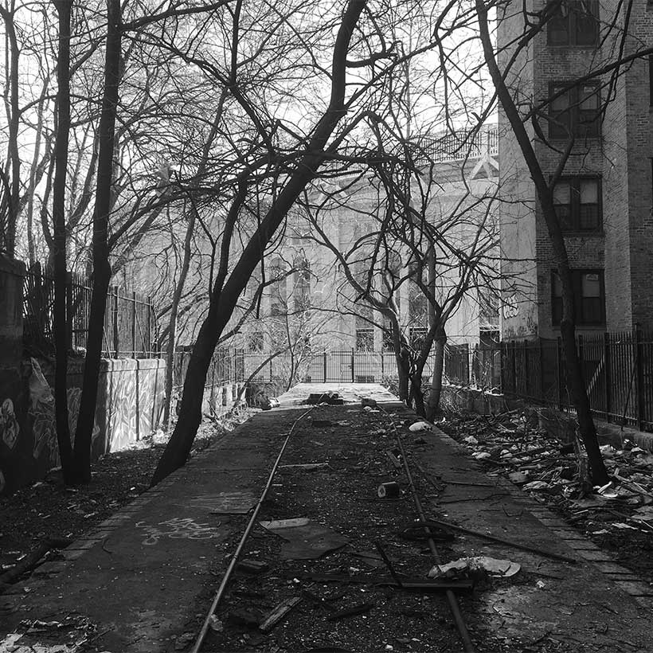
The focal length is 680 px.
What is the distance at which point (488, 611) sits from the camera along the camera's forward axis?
4.78 m

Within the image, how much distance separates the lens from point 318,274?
166ft

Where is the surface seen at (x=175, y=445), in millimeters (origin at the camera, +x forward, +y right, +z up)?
(11758, -2616, -2064)

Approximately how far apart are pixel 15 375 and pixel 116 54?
18.0ft

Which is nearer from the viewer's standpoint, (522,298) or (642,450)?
(642,450)

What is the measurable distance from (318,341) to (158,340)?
921 inches

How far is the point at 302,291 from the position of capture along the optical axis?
48875 mm

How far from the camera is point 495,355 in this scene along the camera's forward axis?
26797mm

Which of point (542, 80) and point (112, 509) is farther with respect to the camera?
point (542, 80)

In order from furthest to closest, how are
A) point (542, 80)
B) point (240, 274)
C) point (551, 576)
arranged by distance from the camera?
point (542, 80)
point (240, 274)
point (551, 576)

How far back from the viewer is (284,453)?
42.5 ft

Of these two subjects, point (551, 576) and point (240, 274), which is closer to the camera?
point (551, 576)

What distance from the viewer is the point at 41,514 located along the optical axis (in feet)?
32.0

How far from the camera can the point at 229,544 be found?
6.64 m

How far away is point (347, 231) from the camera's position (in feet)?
175

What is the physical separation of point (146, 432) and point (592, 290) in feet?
52.5

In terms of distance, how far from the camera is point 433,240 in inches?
395

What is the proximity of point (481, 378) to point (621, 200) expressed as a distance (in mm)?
9407

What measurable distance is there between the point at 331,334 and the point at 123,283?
24685 millimetres

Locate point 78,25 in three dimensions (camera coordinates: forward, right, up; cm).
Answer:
(1134, -415, 504)

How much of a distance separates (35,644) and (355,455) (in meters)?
8.74

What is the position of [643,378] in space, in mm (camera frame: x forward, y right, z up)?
(13094, 6126, -1007)

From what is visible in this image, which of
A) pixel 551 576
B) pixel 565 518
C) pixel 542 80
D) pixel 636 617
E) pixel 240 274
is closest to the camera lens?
pixel 636 617
